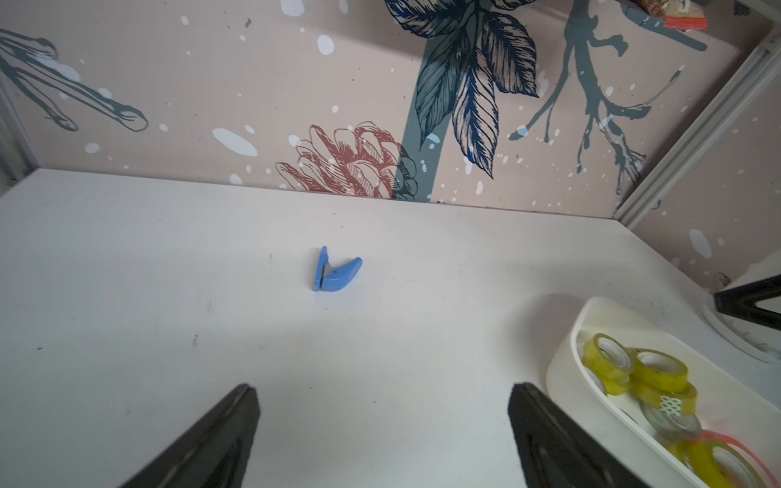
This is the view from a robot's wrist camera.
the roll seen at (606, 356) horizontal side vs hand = right
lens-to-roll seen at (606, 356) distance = 12.1 inches
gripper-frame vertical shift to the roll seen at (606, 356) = 6.4 inches down
